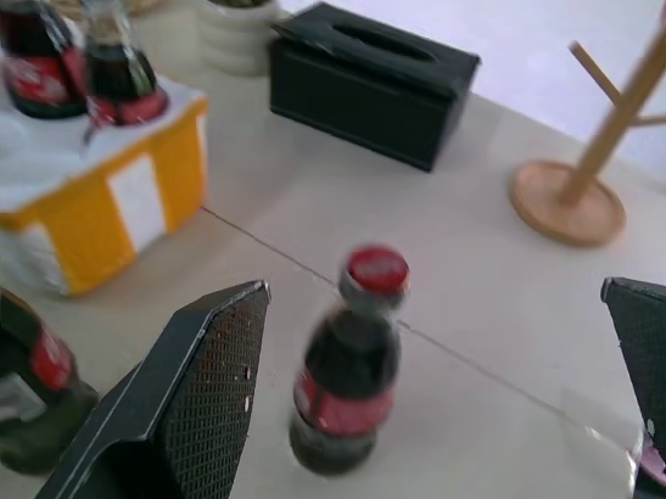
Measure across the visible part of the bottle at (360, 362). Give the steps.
Physical size ≈ 4.4 cm
Endpoints: (309, 345), (396, 375)
Apparent size = sqrt((396 - 309)^2 + (375 - 345)^2) = 92 px
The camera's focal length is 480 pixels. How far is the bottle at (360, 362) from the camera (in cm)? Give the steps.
Distance = focal length * physical size / apparent size = 480 * 4.4 / 92 = 23.0 cm
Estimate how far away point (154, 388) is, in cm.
6.3
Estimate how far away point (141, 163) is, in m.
0.33
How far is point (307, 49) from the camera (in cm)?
48.9
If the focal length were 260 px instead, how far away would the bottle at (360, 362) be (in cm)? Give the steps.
Distance = focal length * physical size / apparent size = 260 * 4.4 / 92 = 12.4 cm
